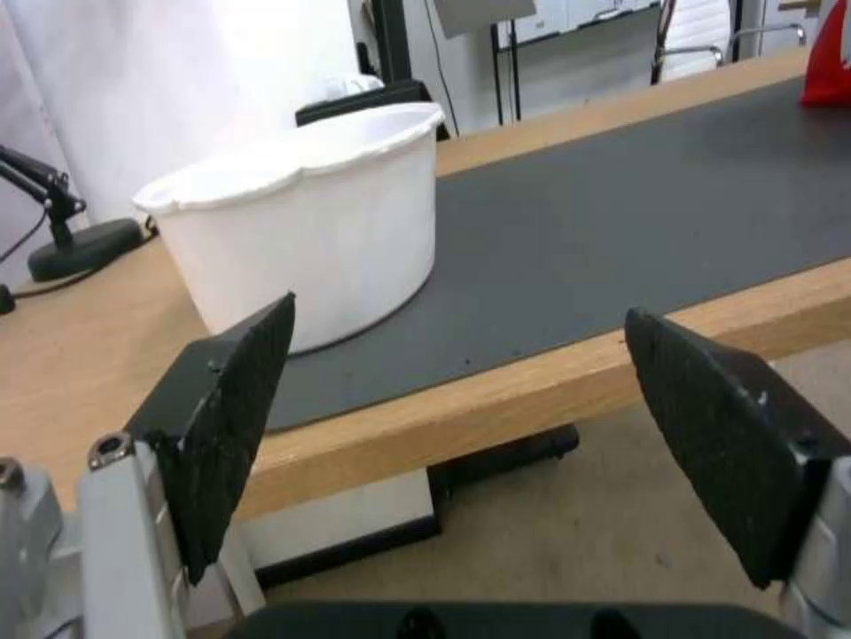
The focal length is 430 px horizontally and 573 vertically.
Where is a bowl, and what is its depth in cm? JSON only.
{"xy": [301, 222], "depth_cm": 25.5}
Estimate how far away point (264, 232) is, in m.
0.254
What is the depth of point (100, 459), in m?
0.073
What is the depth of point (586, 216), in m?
0.385
